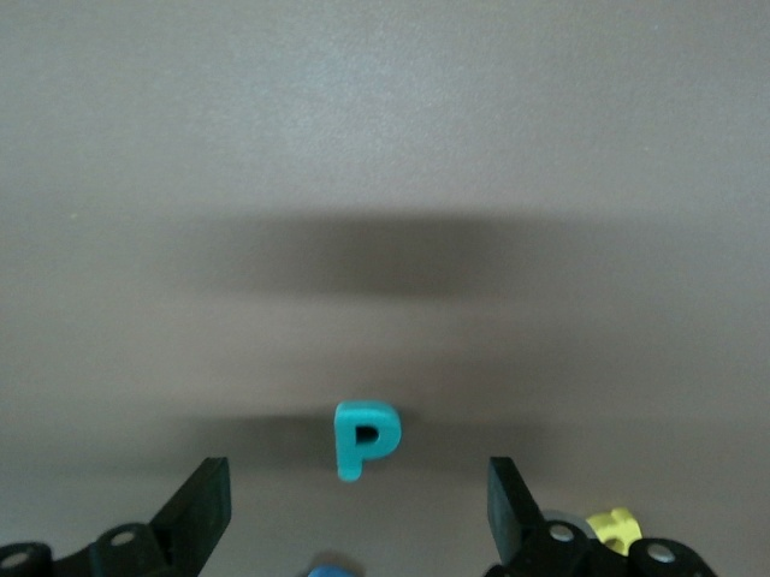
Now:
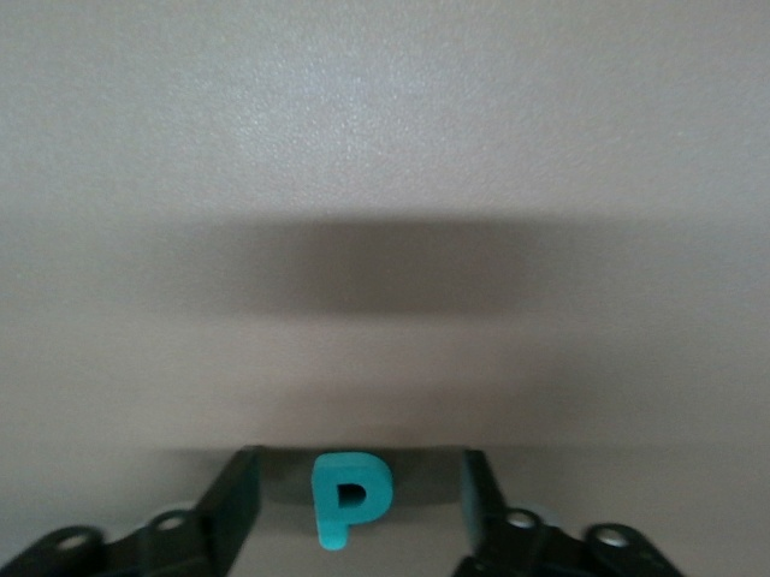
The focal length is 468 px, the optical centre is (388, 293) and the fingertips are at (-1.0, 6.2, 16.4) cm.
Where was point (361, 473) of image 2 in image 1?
[375, 417]
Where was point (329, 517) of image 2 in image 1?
[347, 454]
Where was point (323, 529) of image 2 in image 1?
[341, 464]
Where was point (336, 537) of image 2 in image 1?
[352, 471]
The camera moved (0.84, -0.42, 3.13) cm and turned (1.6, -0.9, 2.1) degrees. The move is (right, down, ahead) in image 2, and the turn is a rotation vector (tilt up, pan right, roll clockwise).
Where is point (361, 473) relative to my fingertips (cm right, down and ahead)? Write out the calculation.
Match in image 1: (375, 417)
Lens distortion: small
Corrected for the turn = (375, 417) rotated by (-1.6, 0.9, -2.1) degrees = (387, 431)
Disparity in y = 431 − 473 = -42 px
Pixels from centre = 431 − 293 = 138 px
Depth = (focal length × move down − pixels from centre × move ahead) / disparity = (468 × (-0.42) − 138 × 3.13) / (-42) = (-196.56 − 431.94) / (-42) = -628.5 / (-42) = 15.0 cm
Right of the camera = (x − centre x) × depth / focal length = (361 − 388) × 15.0 / 468 = -0.9 cm
Down from the camera = (y − centre y) × depth / focal length = (473 − 293) × 15.0 / 468 = 5.8 cm
Offset = (right, down, depth) − fingertips = (-0.9, 5.8, 15.0) − (-1.0, 6.2, 16.4) = (0.1, -0.4, -1.4) cm
Is that point where the fingertips would close? yes
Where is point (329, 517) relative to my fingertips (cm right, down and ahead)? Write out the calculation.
Match in image 1: (347, 454)
Lens distortion: small
Corrected for the turn = (347, 454) rotated by (-1.6, 0.9, -2.1) degrees = (360, 470)
Disparity in y = 470 − 517 = -47 px
Pixels from centre = 470 − 293 = 177 px
Depth = (focal length × move down − pixels from centre × move ahead) / disparity = (468 × (-0.42) − 177 × 3.13) / (-47) = (-196.56 − 554.01) / (-47) = -750.57 / (-47) = 16.0 cm
Right of the camera = (x − centre x) × depth / focal length = (329 − 388) × 16.0 / 468 = -2.0 cm
Down from the camera = (y − centre y) × depth / focal length = (517 − 293) × 16.0 / 468 = 7.7 cm
Offset = (right, down, depth) − fingertips = (-2.0, 7.7, 16.0) − (-1.0, 6.2, 16.4) = (-1.0, 1.5, -0.4) cm
Is that point where the fingertips would close? maybe
